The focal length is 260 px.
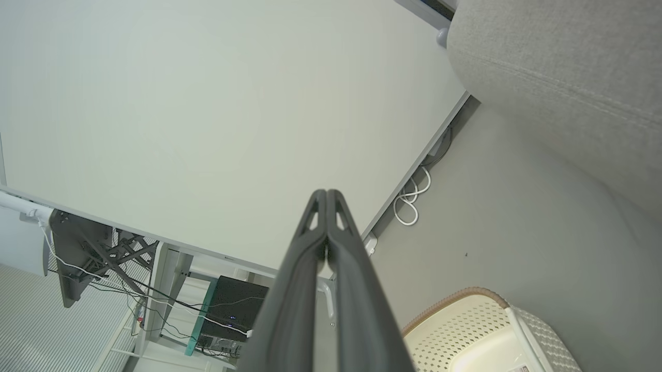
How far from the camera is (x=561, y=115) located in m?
0.206

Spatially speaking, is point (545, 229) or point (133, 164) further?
point (133, 164)

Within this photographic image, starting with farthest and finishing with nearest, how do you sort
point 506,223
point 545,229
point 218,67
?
point 218,67
point 506,223
point 545,229

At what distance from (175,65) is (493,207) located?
83.6 cm

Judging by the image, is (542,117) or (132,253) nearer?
(542,117)

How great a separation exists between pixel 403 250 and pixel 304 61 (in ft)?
2.064

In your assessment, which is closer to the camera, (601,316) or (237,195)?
(601,316)

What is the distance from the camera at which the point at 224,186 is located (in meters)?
0.794

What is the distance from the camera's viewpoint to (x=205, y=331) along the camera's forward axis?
1671 millimetres

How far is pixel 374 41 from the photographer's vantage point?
2.004ft

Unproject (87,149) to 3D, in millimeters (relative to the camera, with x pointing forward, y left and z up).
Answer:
(699, 695, 106)

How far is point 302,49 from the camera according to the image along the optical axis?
61.0 cm

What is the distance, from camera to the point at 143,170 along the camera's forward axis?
0.745 m

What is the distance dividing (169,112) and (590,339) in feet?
3.191

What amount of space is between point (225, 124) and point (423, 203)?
0.639 m

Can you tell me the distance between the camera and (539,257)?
0.450 metres

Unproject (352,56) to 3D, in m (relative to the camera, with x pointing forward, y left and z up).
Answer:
(0.625, -0.059, 0.324)

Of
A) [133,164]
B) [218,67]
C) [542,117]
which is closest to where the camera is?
[542,117]

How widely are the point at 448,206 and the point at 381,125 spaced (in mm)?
296

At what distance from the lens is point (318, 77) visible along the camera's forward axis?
2.121ft

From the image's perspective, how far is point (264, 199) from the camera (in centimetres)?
82.9

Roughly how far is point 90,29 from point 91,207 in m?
0.550

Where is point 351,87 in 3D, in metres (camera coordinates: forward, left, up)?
(0.665, -0.060, 0.259)
